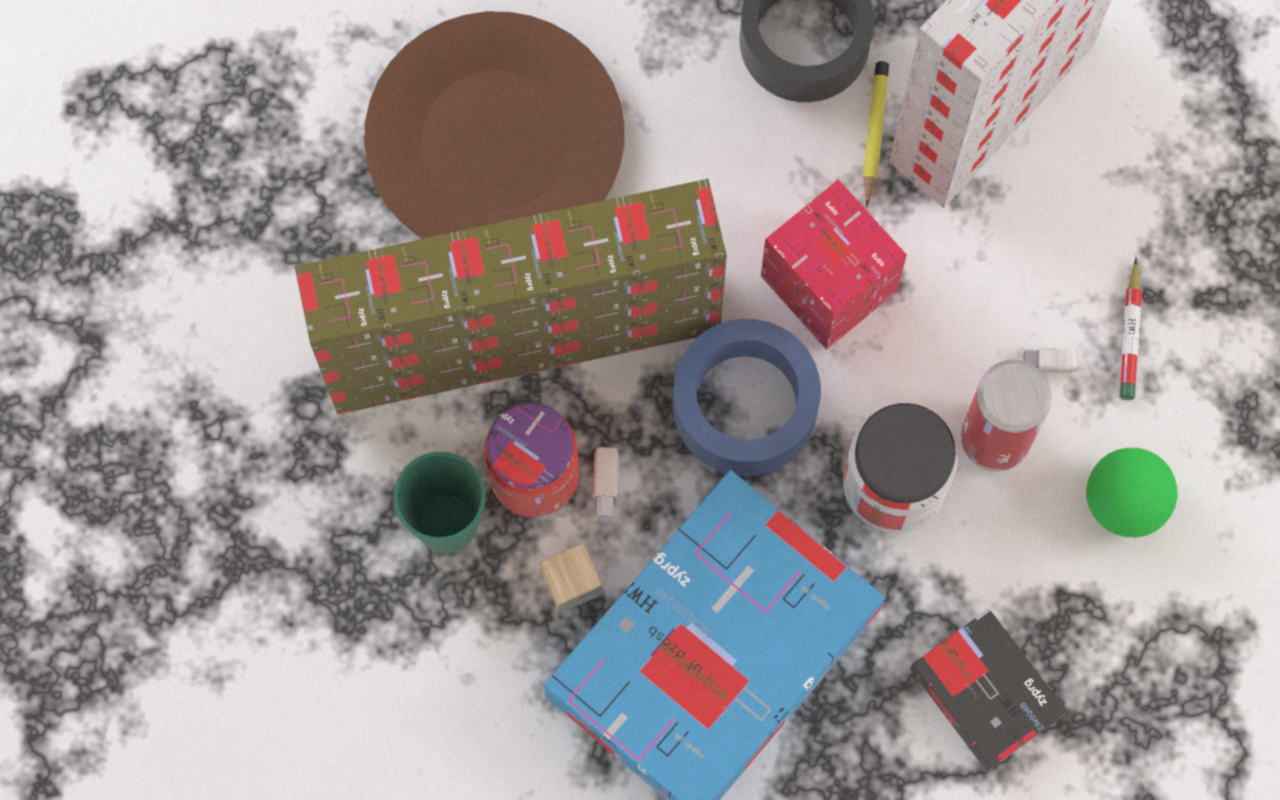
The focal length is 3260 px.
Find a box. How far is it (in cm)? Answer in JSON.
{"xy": [713, 645], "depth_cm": 234.7}
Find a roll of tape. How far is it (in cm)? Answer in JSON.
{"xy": [764, 348], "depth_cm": 242.4}
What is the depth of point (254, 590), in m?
2.41
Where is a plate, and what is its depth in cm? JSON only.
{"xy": [492, 124], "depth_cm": 249.8}
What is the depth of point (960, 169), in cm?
241.2
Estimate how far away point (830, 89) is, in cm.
248.7
